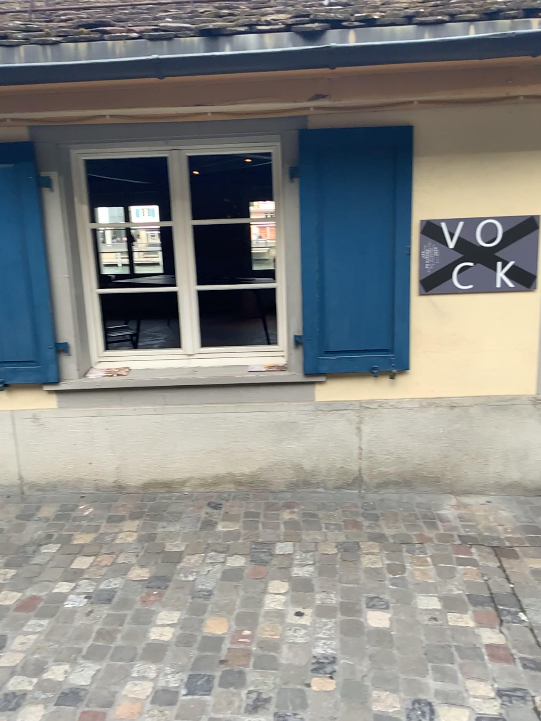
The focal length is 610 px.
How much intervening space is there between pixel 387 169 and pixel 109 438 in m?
2.08

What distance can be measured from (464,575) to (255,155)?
2.29 metres

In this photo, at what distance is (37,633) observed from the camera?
2.31 meters

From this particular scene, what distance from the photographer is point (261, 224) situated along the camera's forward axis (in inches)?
133

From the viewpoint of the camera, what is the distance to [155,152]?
10.6 feet

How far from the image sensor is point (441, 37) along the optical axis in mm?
2624

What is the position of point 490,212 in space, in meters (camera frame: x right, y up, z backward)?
(1.14, 0.77, -3.12)

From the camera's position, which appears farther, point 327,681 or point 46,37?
point 46,37

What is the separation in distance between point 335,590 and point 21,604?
1295mm

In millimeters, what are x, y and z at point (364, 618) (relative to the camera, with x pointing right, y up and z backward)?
(363, -998, -2358)

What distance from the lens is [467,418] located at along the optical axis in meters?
3.35

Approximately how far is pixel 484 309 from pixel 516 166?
74 centimetres

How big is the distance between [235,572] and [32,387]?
1525 millimetres

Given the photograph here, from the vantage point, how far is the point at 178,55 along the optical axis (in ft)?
8.62

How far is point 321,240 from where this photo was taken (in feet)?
10.3

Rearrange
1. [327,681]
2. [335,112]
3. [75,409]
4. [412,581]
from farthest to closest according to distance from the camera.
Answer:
[75,409]
[335,112]
[412,581]
[327,681]

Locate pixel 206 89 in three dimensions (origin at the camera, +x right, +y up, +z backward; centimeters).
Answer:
(-28, 120, -266)

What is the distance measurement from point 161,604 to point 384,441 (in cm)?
151

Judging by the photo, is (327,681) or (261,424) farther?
(261,424)

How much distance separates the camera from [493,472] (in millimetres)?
3423

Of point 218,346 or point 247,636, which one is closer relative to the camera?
point 247,636

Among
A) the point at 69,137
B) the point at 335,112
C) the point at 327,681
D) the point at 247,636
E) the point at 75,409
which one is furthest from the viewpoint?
the point at 75,409

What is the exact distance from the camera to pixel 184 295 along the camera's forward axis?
3.47 metres
